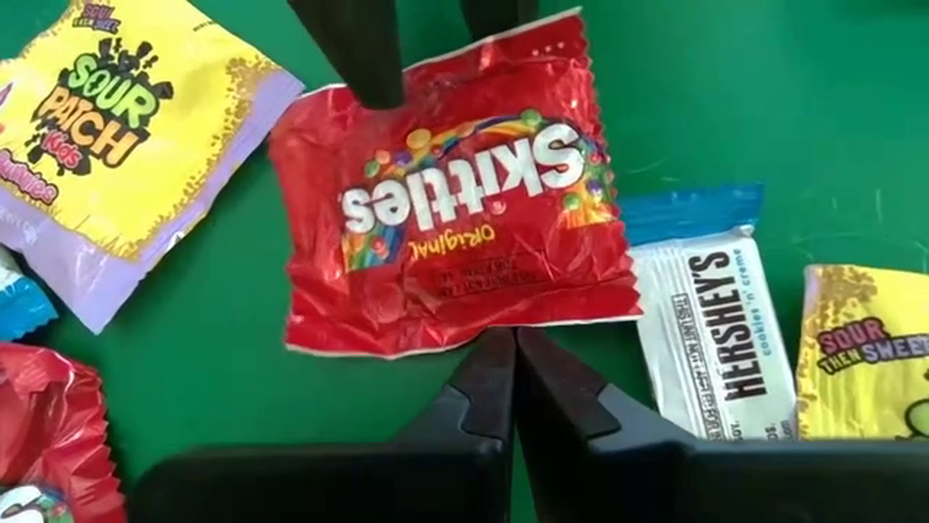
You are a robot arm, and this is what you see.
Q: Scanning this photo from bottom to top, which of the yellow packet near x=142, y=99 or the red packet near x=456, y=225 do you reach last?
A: the yellow packet
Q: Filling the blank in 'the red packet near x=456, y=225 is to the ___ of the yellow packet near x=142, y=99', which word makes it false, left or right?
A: left
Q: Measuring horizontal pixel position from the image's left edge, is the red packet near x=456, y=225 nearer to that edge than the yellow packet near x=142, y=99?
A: no
